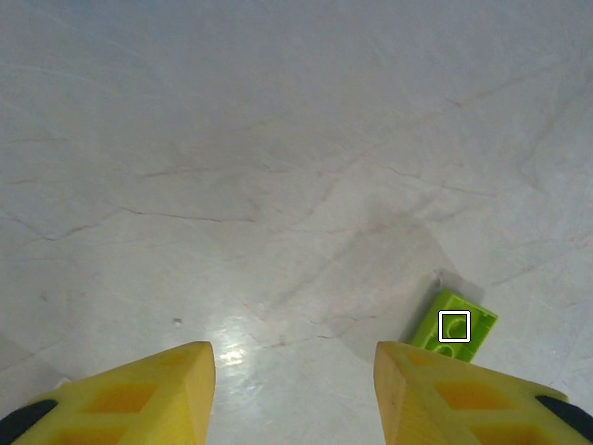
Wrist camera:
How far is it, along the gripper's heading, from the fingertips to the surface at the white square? 81 mm.
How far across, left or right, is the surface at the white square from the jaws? Right: 87 mm.
